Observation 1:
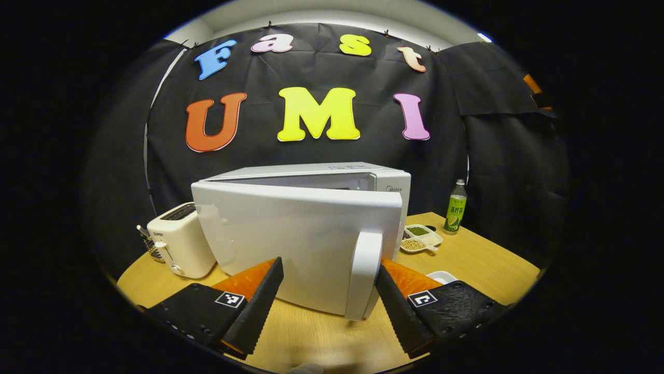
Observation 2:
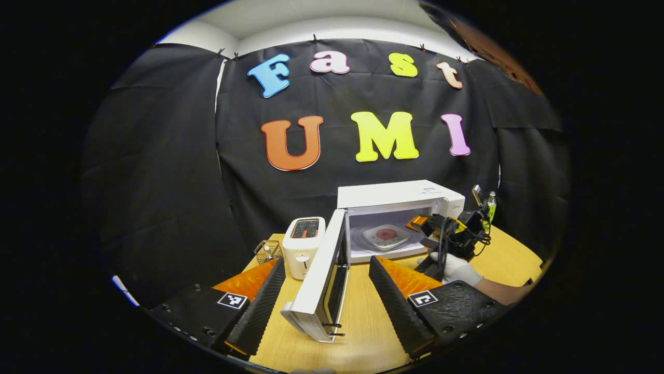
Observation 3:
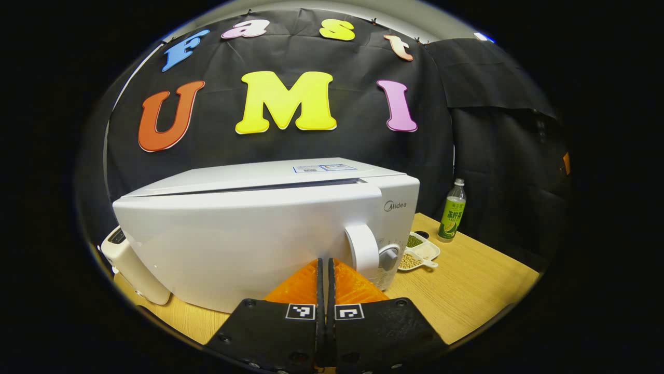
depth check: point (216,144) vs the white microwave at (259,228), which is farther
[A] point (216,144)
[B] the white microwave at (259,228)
[A]
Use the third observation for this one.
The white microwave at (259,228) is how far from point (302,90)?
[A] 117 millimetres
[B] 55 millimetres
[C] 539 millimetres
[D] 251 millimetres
[C]
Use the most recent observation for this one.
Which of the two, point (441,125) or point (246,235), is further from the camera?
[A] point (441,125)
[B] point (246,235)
[A]
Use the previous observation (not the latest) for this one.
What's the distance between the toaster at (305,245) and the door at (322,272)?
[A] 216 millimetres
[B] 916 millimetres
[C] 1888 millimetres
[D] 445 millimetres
[A]
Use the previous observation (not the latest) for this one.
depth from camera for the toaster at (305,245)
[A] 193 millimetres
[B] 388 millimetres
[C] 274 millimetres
[B]
